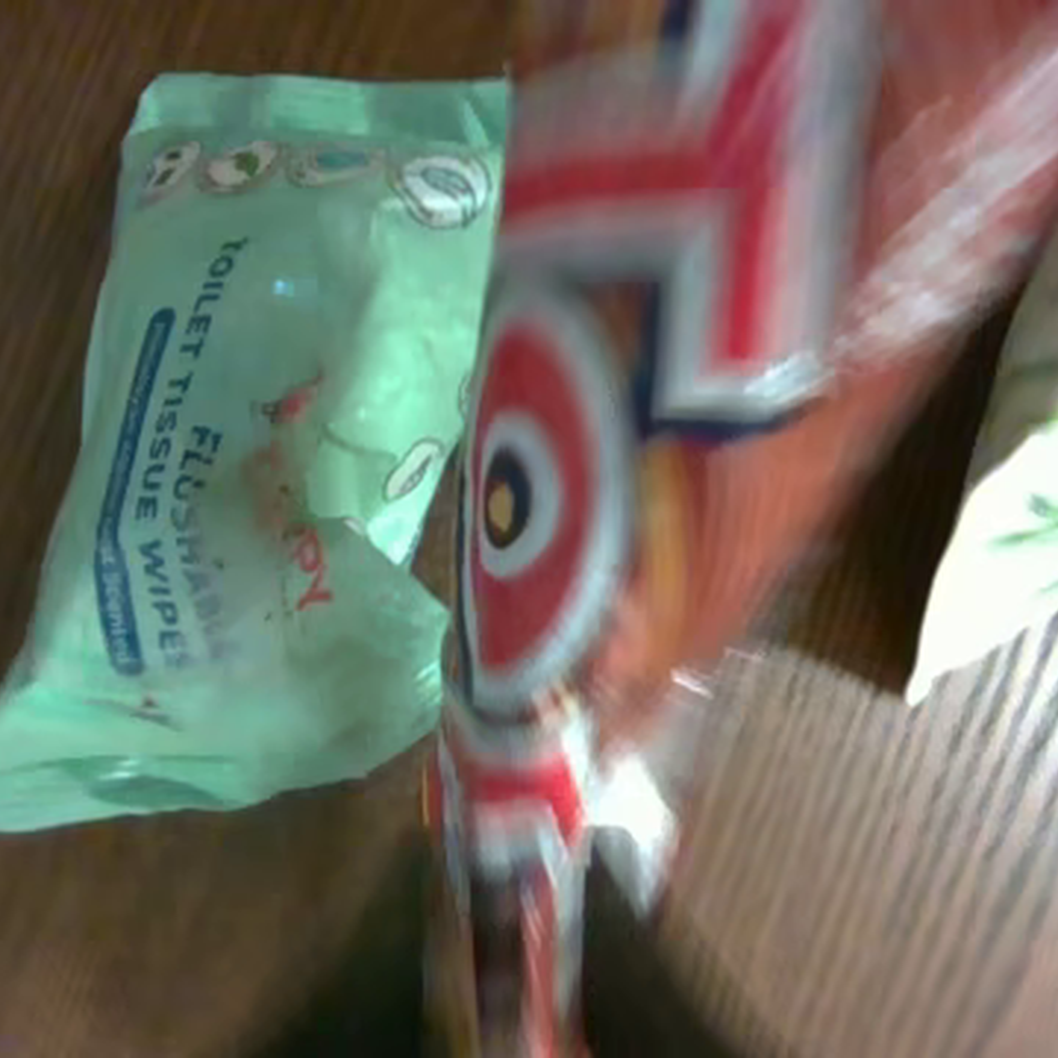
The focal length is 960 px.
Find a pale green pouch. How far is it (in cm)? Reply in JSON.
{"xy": [221, 680], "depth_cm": 13.1}
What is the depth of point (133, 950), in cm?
16.1
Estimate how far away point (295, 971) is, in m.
0.164
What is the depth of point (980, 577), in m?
0.137
